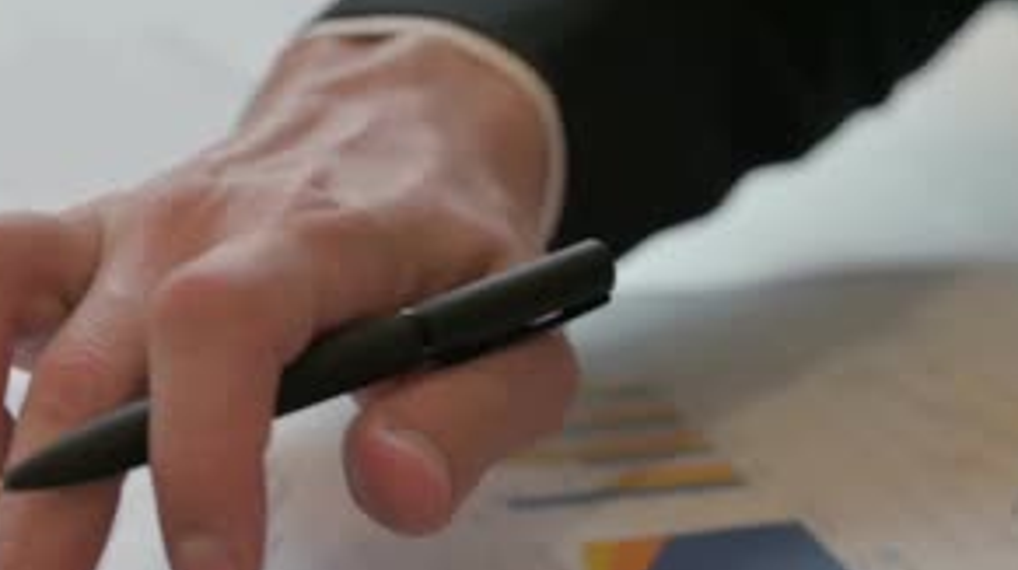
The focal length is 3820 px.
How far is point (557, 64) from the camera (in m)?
0.804
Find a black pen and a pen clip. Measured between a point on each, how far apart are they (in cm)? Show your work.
Black pen: pixel (362, 354), depth ≈ 68.4 cm
Pen clip: pixel (515, 333), depth ≈ 70.9 cm
Offset across the image ≈ 3.0 cm
Depth offset = 70.9 - 68.4 = 2.5 cm
Total distance = √(offset across the image² + depth offset²) = √(3.0² + 2.5²) = 3.9 cm
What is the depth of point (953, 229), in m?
0.949
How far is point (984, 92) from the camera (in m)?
1.053
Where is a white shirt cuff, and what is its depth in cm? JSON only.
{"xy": [498, 64], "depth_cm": 79.6}
